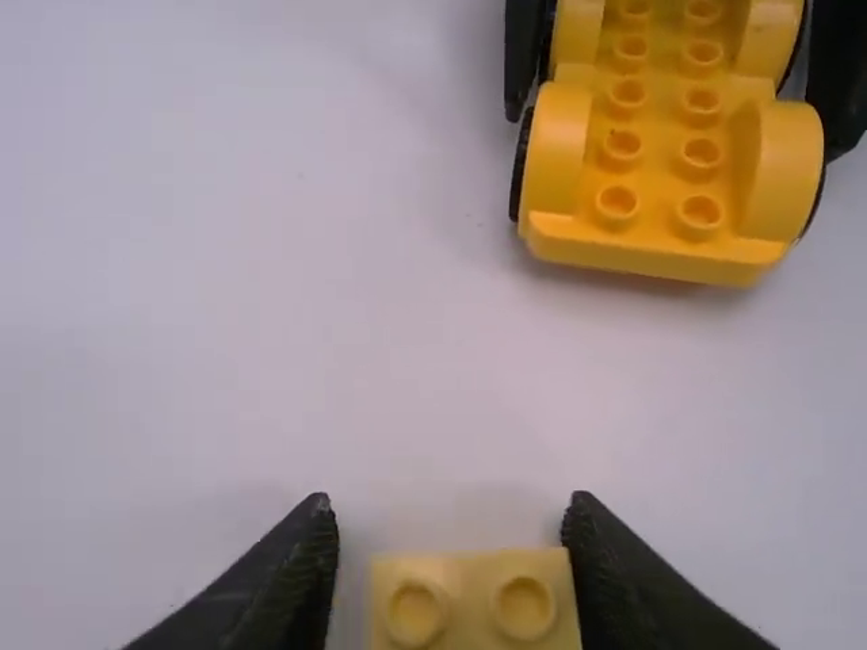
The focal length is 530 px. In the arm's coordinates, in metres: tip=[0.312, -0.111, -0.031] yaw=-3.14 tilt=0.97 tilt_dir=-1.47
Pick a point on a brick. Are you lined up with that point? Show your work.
Brick: pixel (474, 601)
Spot straight below the gripper: (455, 530)
Gap right in the picture ≈ 0.006 m
Gap up in the picture ≈ -0.013 m
Picture right, in the arm's axes = (cos(yaw), sin(yaw)) = (cos(-3.14), sin(-3.14)) = (-1.000, -0.002)
Picture up, in the arm's axes = (-sin(yaw), cos(yaw)) = (0.002, -1.000)
Move = gap right × picture right + gap up × picture up = 0.006 × (-1.000, -0.002) + (-0.013) × (0.002, -1.000) = (-0.006, 0.013) m
New position = tip + move = (0.312, -0.111) + (-0.006, 0.013) = (0.306, -0.098) m
Length of the move = √((-0.006)² + 0.013²) = 0.014 m
Lined up (within 0.02 m)? 0.014 < 0.02, so yes
